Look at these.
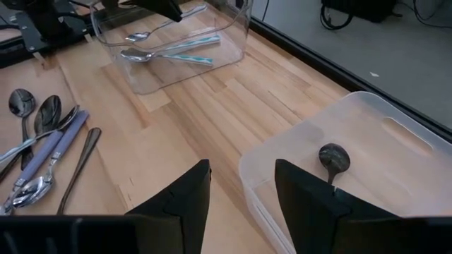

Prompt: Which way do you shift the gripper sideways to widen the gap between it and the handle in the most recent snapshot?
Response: right

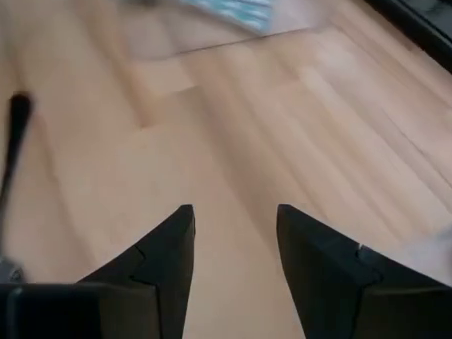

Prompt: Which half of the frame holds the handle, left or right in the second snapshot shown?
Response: left

